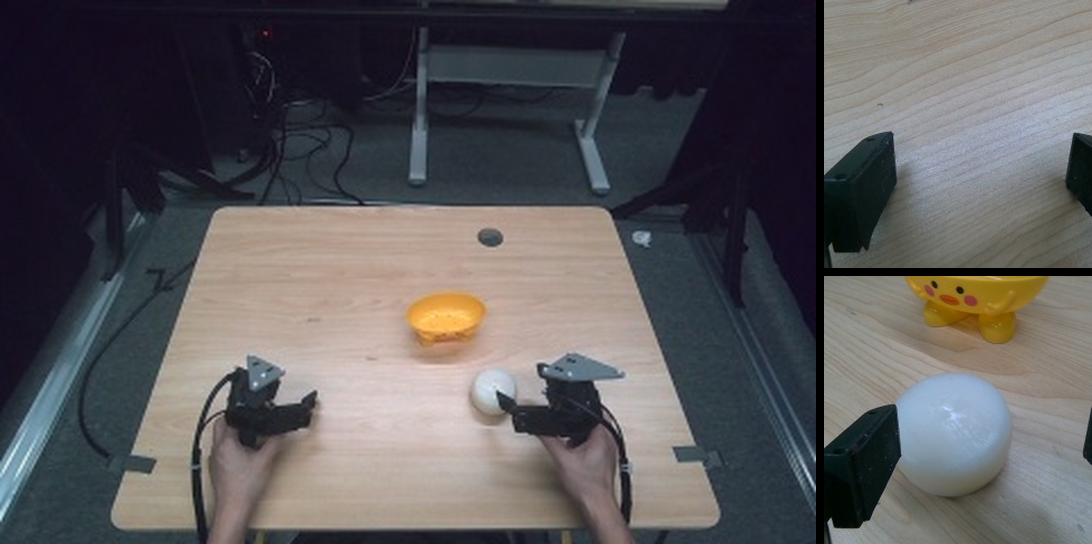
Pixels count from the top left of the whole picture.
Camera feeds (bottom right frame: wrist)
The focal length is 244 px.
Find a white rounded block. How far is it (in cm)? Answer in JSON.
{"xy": [955, 431], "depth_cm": 11.8}
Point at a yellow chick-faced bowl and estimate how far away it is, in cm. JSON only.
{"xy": [976, 297], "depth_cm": 17.0}
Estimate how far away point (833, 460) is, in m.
0.06
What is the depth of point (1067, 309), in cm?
23.1
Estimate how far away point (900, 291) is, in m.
0.27
